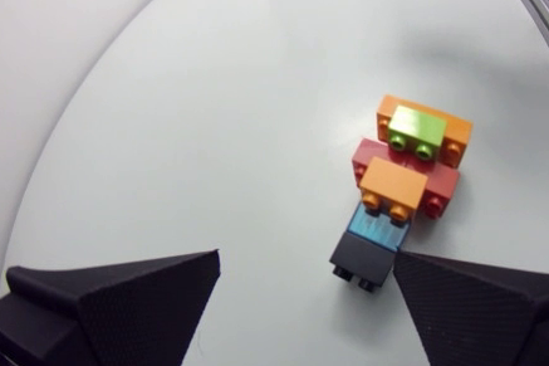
### Which way in the image, up or down, should the robot move the green brick at pixel (x=416, y=128) to put it at the orange brick at pixel (x=391, y=184)?
Options: up | down
down

### Does the orange brick at pixel (x=391, y=184) have to shift right or left so it's in the horizontal middle of the photo?
Options: left | right
left

### Would the green brick at pixel (x=416, y=128) have to shift to the right or to the left to be centred horizontally in the shot?
Options: right | left
left

